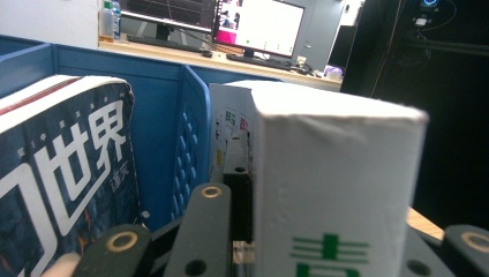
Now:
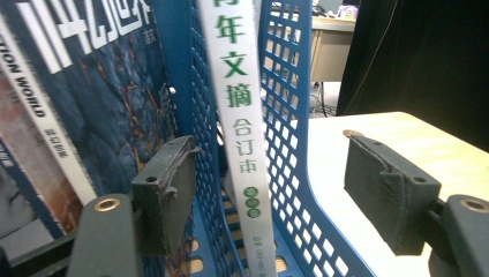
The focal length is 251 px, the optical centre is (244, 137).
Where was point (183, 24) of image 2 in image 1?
[168, 146]
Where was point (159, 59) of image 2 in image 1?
[131, 192]
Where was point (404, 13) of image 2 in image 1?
[386, 82]
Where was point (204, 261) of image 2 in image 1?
out of view
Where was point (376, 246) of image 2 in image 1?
out of view
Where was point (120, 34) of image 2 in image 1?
[64, 234]
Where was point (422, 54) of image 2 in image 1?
hidden
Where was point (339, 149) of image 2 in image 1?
hidden
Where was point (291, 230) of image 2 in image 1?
out of view
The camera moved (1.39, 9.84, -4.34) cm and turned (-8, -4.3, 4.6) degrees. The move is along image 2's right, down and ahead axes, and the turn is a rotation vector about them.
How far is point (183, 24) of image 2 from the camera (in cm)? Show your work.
Match in image 1: (168, 146)
Lens distortion: small
Without the rotation = (168, 146) rotated by (8, 4.3, -4.6) degrees = (187, 116)
Shift in y = 116 - 24 = 92 px
Pixels from centre = 116 - 137 = -21 px
Depth = (focal length * move down - pixels from centre * move ahead) / shift = (251 * 9.84 - (-21) * (-4.34)) / 92 = (2469.84 - 91.14) / 92 = 2378.7 / 92 = 25.9 cm
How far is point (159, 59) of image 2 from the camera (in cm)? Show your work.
Match in image 1: (131, 192)
Lens distortion: small
Without the rotation = (131, 192) rotated by (8, 4.3, -4.6) degrees = (158, 163)
Shift in y = 163 - 59 = 104 px
Pixels from centre = 163 - 137 = 26 px
Depth = (focal length * move down - pixels from centre * move ahead) / shift = (251 * 9.84 - 26 * (-4.34)) / 104 = (2469.84 - (-112.84)) / 104 = 2582.68 / 104 = 24.8 cm
